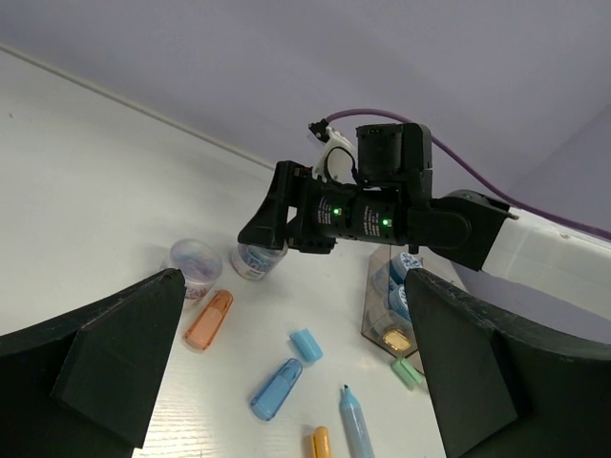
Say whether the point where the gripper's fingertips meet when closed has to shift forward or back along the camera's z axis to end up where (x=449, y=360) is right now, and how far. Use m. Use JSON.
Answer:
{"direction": "back", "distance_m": 0.044}

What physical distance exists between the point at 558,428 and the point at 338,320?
0.495m

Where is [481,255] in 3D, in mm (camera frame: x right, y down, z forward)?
(149, 18, 320)

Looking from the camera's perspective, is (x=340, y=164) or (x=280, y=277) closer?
(x=340, y=164)

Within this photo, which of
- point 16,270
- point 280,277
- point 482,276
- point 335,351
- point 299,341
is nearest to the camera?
point 16,270

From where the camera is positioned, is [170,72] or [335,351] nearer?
[335,351]

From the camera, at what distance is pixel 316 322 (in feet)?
1.698

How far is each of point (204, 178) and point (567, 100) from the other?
78.3cm

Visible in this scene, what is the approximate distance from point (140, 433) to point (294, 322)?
0.383 metres

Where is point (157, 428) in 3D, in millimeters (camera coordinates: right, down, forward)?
(-127, 164, 312)

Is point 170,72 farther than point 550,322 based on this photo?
No

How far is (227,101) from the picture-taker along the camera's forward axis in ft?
2.212

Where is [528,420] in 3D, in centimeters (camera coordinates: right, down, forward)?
(4.0, 3.4, 6.8)

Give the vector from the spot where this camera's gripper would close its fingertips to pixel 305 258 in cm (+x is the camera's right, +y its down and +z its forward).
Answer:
(0.1, 2.2, 45.5)

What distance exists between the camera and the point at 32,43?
557 mm

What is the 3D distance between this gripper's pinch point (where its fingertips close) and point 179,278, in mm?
46

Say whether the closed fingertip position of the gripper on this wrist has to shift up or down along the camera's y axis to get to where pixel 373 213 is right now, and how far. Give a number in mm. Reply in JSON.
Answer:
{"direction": "up", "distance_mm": 37}

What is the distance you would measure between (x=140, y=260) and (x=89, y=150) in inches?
7.31

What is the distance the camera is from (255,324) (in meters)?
0.451

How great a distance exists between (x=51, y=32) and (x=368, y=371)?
676 millimetres

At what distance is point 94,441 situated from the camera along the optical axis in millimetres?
90

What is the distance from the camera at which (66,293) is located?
344mm

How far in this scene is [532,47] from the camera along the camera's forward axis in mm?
702

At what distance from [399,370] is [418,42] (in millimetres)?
555

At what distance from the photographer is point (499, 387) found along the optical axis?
77mm

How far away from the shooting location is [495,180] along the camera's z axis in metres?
0.940

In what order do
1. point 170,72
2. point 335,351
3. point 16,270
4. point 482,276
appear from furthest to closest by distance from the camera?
point 482,276, point 170,72, point 335,351, point 16,270
